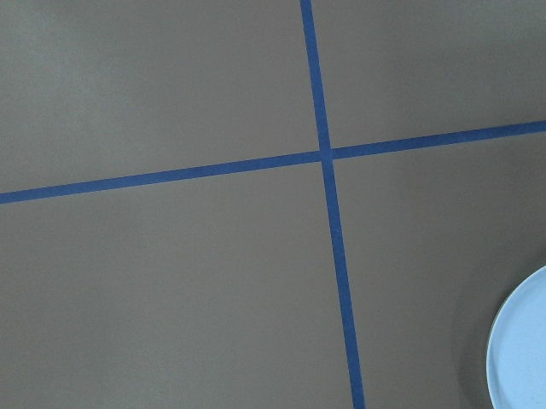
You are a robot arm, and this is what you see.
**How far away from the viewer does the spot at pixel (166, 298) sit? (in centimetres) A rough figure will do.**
36 cm

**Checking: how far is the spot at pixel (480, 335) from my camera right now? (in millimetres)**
332 mm

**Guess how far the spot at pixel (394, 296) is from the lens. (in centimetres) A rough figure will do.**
34 cm

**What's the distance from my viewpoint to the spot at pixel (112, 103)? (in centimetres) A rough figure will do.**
37 cm

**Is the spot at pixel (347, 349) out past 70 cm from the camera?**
no

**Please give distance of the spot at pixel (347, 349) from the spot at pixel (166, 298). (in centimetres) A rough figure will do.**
16 cm

